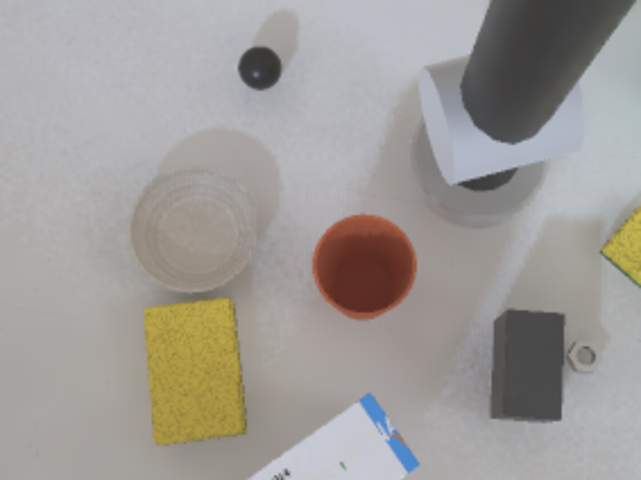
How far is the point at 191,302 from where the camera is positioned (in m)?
0.802

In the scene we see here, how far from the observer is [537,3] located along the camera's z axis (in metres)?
0.463

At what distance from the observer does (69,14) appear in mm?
893

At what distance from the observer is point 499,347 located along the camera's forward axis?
0.775 m

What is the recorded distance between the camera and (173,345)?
793 mm

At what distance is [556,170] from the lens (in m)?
0.845

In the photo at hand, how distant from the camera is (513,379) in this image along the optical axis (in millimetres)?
737
